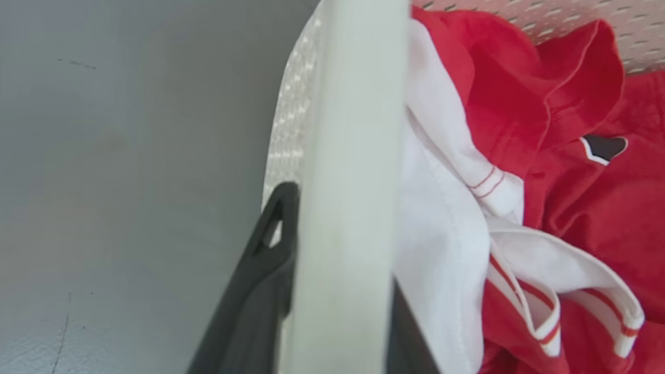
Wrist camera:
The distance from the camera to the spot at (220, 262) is 20 centimetres.
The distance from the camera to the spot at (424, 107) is 14 centimetres.
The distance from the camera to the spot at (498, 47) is 16 centimetres.
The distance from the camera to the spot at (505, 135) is 16 centimetres.
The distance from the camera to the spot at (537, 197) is 19 centimetres.
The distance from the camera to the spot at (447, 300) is 13 centimetres.
